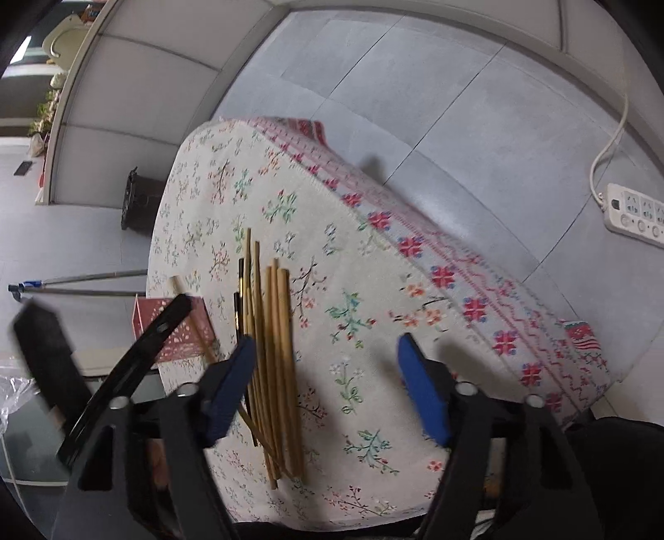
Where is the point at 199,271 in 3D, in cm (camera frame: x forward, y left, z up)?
(34.9, 19.2, 0.5)

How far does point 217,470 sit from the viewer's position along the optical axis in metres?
0.354

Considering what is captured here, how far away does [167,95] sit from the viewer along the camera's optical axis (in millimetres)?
735

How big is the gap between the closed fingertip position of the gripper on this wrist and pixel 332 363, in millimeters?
75

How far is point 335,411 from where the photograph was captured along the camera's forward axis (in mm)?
193

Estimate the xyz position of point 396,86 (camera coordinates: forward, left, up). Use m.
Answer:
(0.431, -0.149, 0.410)

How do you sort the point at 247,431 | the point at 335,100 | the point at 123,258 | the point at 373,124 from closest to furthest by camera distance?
the point at 247,431, the point at 373,124, the point at 335,100, the point at 123,258

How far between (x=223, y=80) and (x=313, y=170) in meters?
1.111

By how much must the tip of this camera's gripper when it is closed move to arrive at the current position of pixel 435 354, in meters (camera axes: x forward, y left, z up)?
(0.015, -0.066, -0.013)

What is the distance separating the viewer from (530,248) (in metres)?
0.303

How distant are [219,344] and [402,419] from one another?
0.251 m

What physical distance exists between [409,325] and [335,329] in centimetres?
6.0

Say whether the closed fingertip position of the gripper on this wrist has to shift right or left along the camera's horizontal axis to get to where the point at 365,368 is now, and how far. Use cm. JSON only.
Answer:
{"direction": "right", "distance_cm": 2.7}

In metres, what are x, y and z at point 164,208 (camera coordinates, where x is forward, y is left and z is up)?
(0.439, 0.337, 0.137)

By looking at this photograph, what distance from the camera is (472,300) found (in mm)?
136

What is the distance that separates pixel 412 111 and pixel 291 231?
0.401 meters

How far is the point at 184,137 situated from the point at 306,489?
1.341 metres

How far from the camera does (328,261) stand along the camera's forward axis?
198 millimetres

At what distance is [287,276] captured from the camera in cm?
22.9

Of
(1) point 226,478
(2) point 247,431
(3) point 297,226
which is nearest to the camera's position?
(3) point 297,226

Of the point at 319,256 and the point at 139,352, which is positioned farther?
the point at 319,256

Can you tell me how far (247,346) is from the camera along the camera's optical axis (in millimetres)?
111

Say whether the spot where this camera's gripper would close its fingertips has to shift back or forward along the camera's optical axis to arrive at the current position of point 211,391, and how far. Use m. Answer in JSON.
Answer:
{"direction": "back", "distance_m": 0.052}

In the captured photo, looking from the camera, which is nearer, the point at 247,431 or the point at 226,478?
the point at 247,431

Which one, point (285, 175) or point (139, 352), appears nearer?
point (139, 352)

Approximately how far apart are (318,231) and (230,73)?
1168 millimetres

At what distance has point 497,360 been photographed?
4.69 inches
